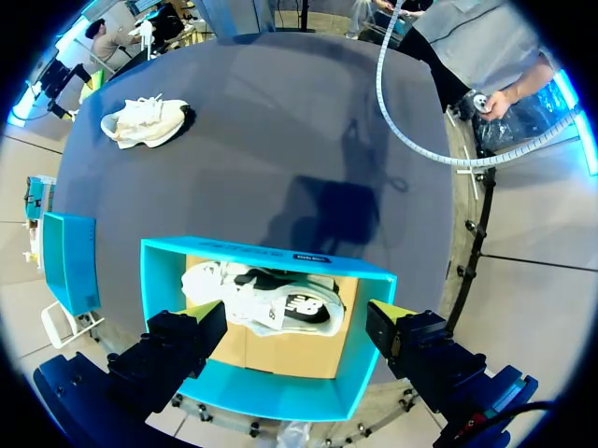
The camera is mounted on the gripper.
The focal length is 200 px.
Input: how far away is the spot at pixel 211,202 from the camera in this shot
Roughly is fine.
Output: 37 cm
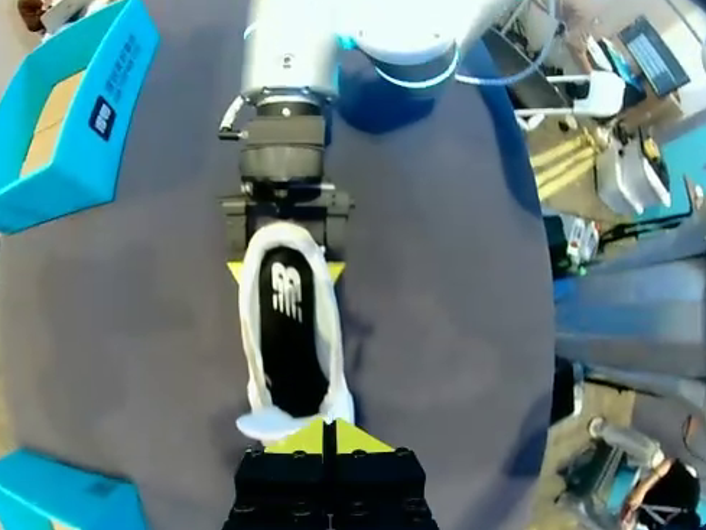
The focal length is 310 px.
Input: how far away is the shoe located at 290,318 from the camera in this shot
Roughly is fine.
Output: 30 cm
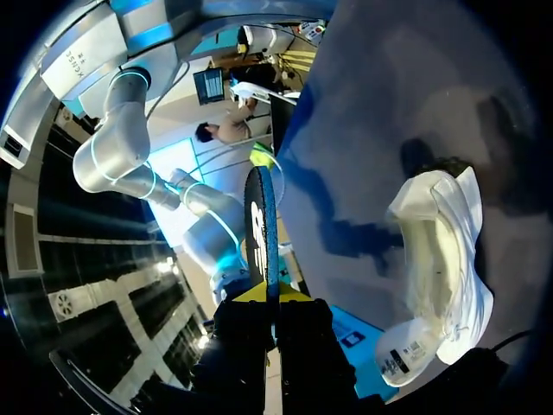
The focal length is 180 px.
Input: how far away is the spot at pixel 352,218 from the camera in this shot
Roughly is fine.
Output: 38 cm
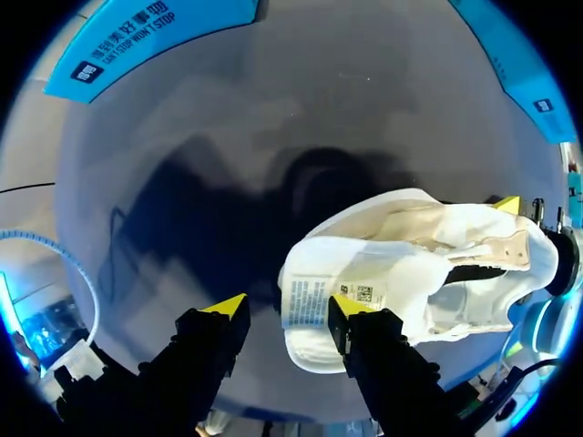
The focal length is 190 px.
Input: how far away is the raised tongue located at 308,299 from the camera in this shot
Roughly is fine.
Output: 11 cm
